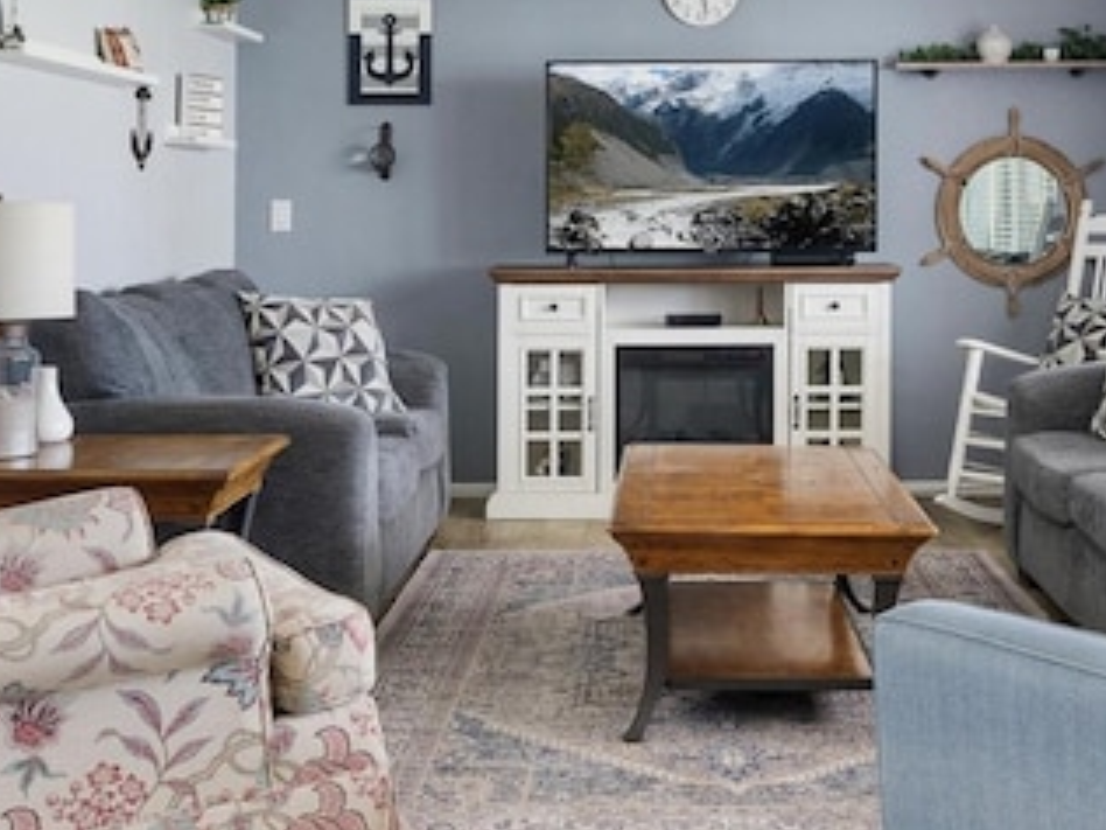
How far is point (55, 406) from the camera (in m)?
3.135
